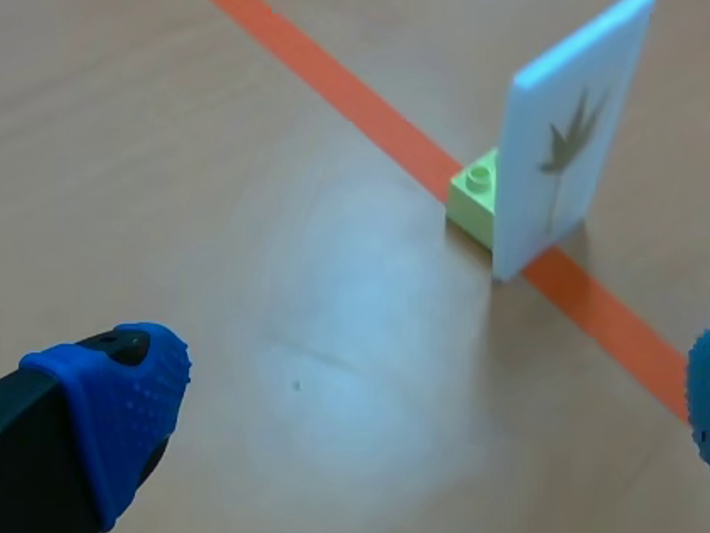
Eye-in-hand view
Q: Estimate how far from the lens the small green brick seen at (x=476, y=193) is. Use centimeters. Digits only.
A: 24.4
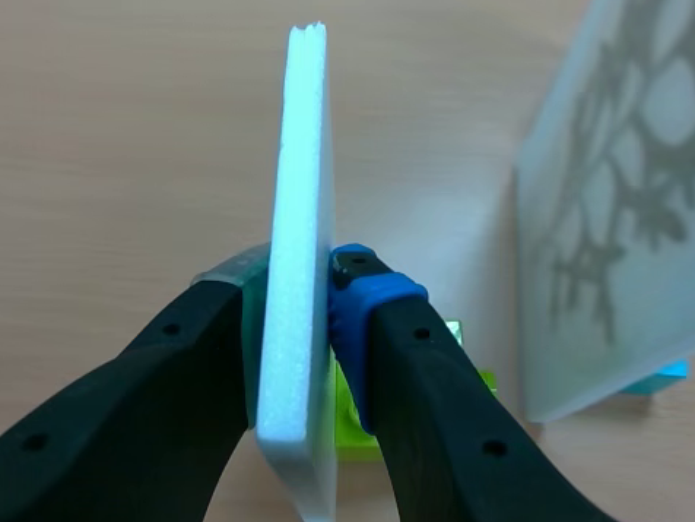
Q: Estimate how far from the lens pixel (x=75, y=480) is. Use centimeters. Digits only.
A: 6.2
